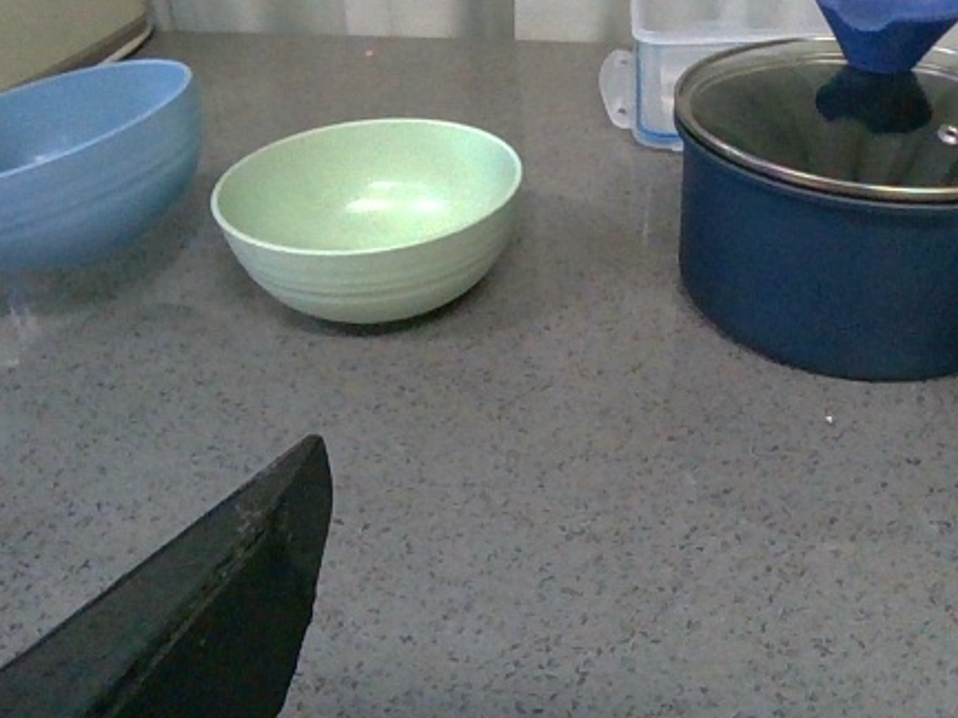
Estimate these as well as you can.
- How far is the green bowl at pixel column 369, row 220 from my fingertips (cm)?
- About 37.2 cm.
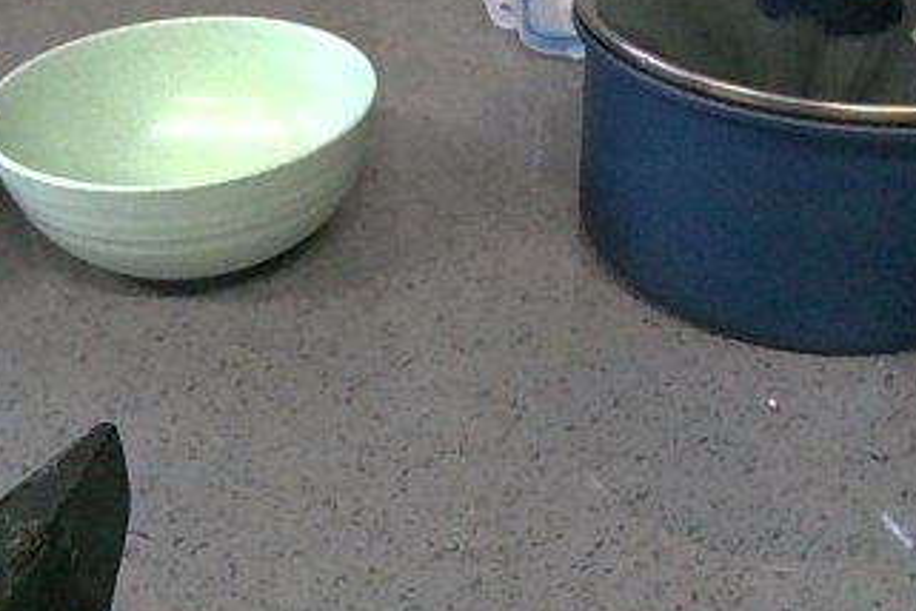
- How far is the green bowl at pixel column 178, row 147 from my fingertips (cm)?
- About 37.3 cm.
